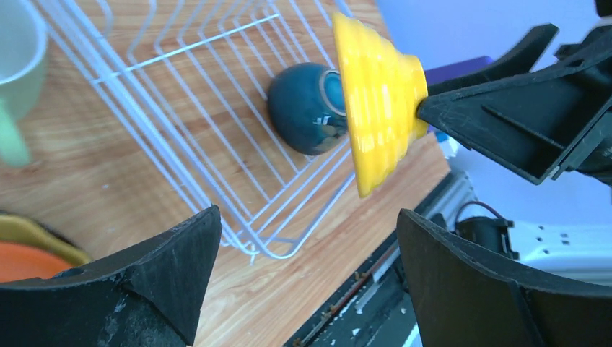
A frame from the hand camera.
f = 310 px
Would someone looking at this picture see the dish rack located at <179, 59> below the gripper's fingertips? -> No.
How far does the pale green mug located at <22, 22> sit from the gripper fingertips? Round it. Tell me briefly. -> Close to 21cm.
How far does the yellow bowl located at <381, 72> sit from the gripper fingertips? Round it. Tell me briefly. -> Close to 8cm.
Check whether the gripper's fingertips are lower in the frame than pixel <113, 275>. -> No.
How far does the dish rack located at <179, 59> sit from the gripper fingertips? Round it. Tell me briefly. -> Close to 30cm.
